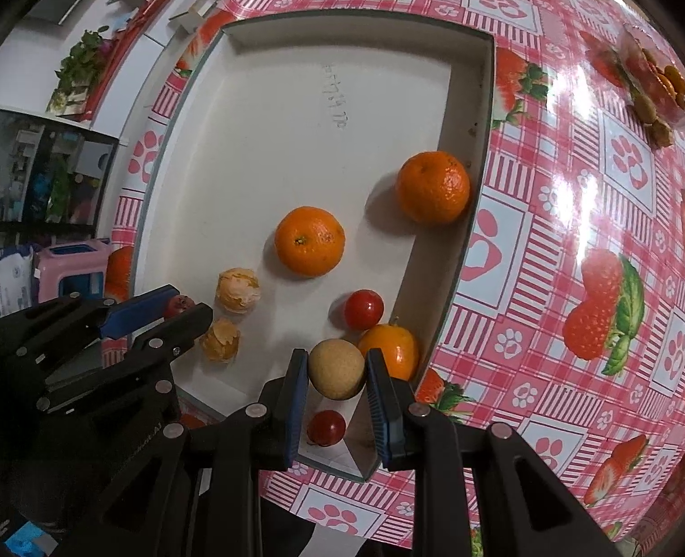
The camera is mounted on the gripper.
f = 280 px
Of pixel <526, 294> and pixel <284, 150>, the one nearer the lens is pixel <526, 294>.
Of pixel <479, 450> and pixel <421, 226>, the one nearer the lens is pixel <479, 450>.
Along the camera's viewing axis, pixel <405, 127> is 15 cm out.
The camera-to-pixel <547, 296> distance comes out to 14 cm.
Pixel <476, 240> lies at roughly 15 cm from the camera.
